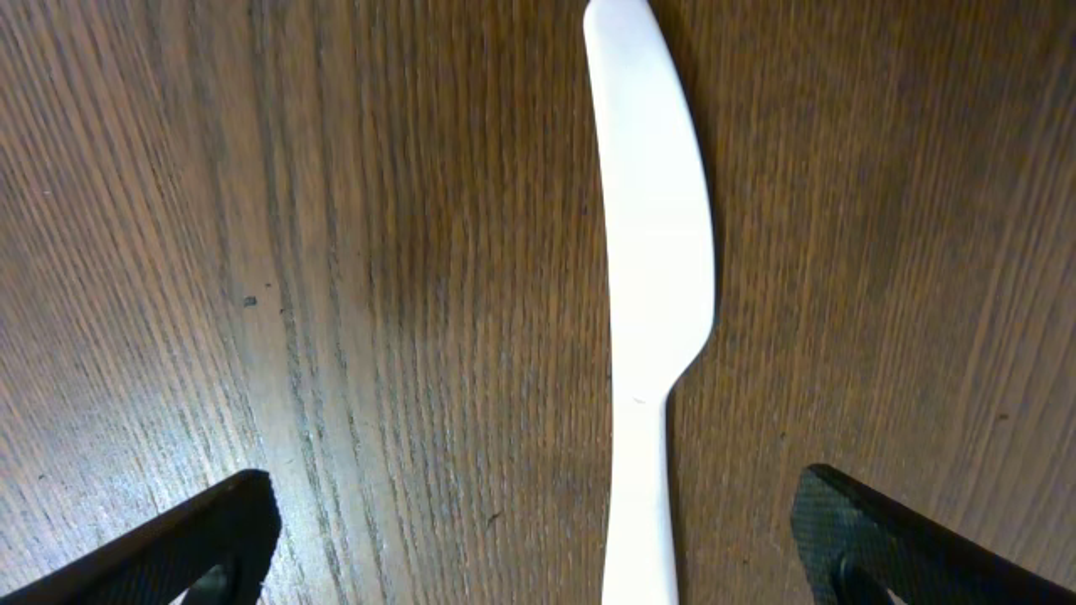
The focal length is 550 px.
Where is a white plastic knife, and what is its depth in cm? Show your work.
Pixel: (659, 229)
Endpoints: (611, 302), (713, 299)
Span in pixels = sqrt((713 - 611)^2 + (302 - 299)^2) = 102 px
Real span ≈ 2.3 cm
Distance from the camera = focal length * real span / span in pixels = 550 * 2.3 / 102 = 12.4 cm
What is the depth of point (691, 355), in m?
0.124
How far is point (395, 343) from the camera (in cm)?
11.9
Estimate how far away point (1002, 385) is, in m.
0.138
